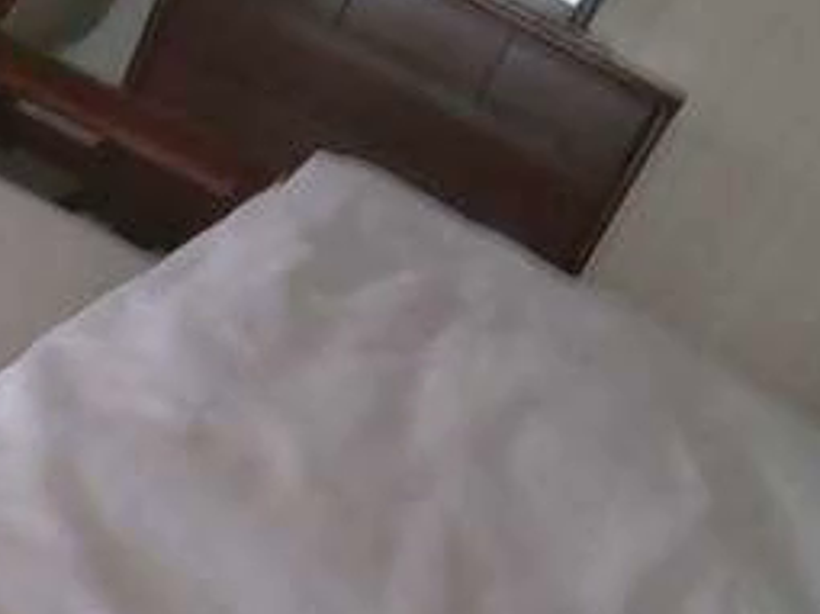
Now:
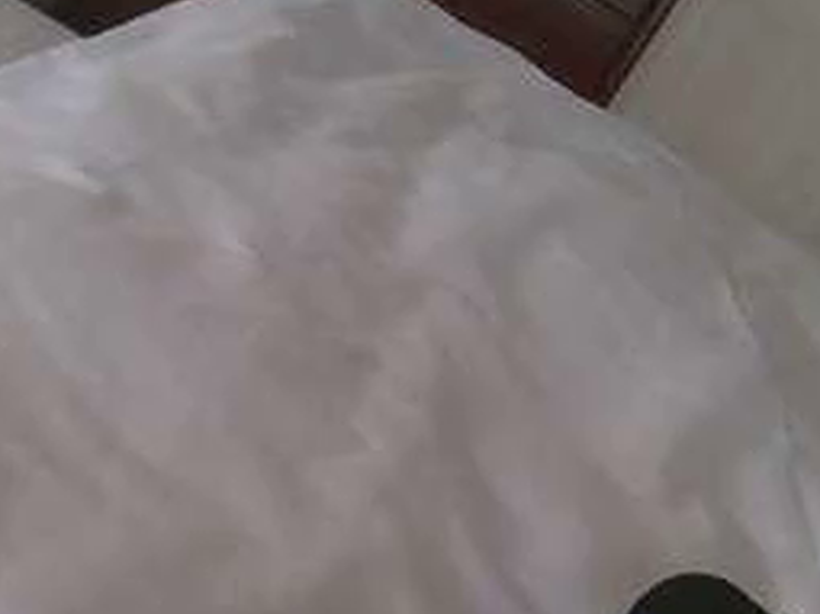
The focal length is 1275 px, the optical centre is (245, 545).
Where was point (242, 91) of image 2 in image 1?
[276, 316]
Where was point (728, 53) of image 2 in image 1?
[700, 198]
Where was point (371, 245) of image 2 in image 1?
[387, 444]
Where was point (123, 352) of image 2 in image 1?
[224, 555]
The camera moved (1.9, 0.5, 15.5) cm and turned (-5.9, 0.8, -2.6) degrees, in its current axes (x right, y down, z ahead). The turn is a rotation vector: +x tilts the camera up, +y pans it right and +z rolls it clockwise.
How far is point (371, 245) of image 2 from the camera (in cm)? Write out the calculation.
In image 1: (387, 444)
Lens distortion: small
Corrected for the turn = (387, 444) rotated by (5.9, -0.8, 2.6) degrees = (378, 317)
Shift in y = 317 - 245 = 72 px
Pixels from centre = 317 - 545 = -228 px
Depth = (focal length × move down - pixels from centre × move ahead) / shift = (1275 × 0.5 - (-228) × 15.5) / 72 = (637.5 - (-3534)) / 72 = 4171.5 / 72 = 57.9 cm
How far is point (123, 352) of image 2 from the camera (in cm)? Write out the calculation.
In image 1: (224, 555)
Lens distortion: small
Corrected for the turn = (224, 555) rotated by (5.9, -0.8, 2.6) degrees = (209, 422)
Shift in x = 209 - 123 = 86 px
Pixels from centre = 209 - 245 = -36 px
Depth = (focal length × move right - pixels from centre × move ahead) / shift = (1275 × 1.9 - (-36) × 15.5) / 86 = (2422.5 - (-558)) / 86 = 2980.5 / 86 = 34.7 cm
